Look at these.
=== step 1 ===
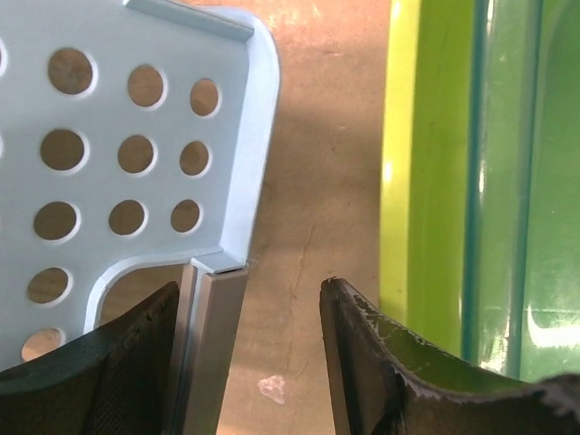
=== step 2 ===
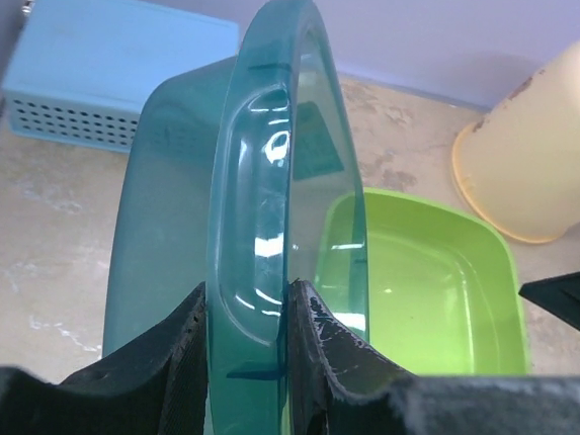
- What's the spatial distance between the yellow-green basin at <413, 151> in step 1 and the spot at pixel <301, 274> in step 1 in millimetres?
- 115 mm.
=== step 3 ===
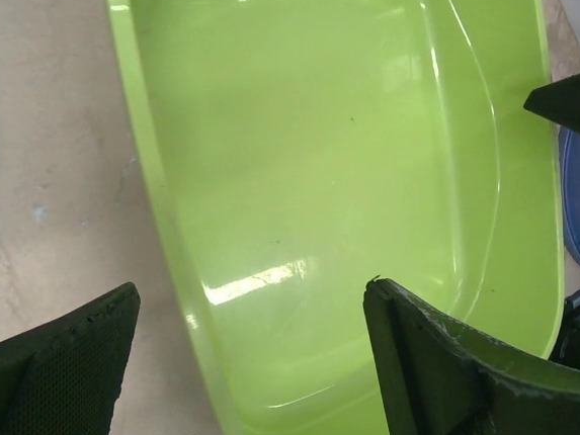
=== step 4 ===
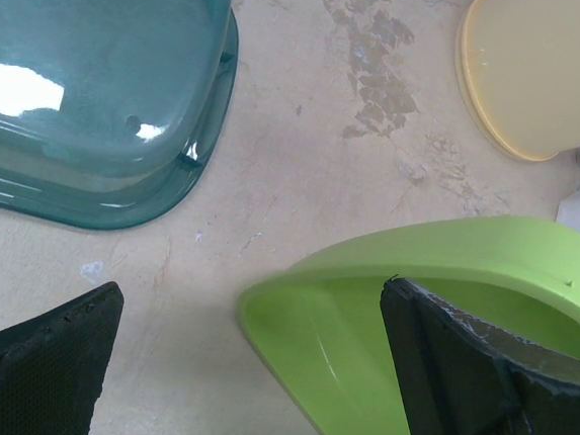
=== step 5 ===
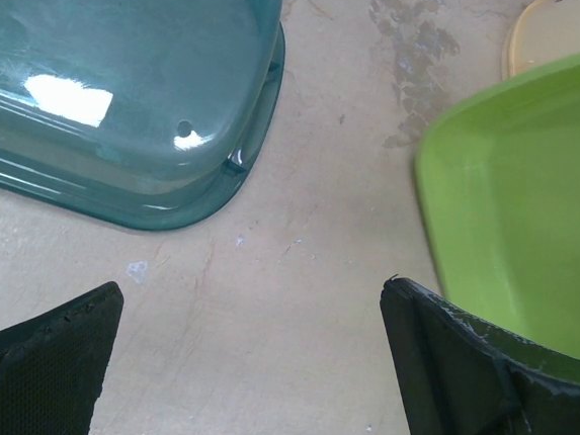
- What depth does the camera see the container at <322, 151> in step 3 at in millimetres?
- 306 mm.
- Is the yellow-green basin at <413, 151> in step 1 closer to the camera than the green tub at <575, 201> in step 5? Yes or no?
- Yes.
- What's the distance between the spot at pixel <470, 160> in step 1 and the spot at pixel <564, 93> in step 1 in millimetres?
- 45 mm.
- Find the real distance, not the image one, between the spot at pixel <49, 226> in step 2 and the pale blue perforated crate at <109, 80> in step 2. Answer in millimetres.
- 191 mm.
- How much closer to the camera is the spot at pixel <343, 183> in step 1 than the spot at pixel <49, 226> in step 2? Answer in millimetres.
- 304 mm.
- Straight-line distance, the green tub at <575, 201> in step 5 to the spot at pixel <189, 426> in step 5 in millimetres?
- 367 mm.
